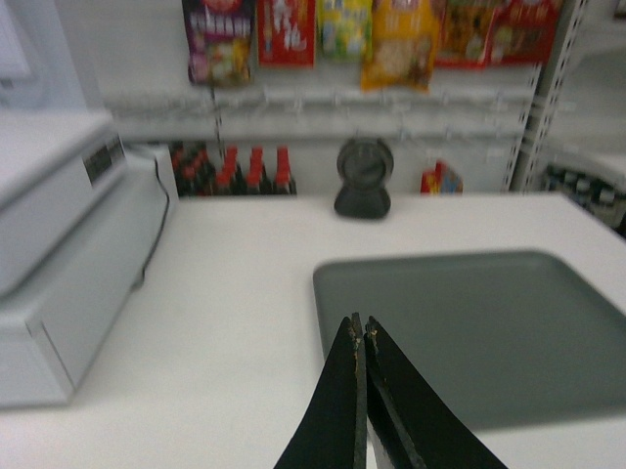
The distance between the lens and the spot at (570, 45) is 105.0 centimetres.
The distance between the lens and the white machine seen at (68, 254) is 37.5 centimetres.
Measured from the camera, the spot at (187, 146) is 108.8 centimetres away.
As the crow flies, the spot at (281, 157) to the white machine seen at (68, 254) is 69.8 centimetres.
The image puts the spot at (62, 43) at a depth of 50.4 centimetres.
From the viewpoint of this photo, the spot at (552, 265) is 54.7 centimetres away.
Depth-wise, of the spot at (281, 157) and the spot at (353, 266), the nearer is the spot at (353, 266).
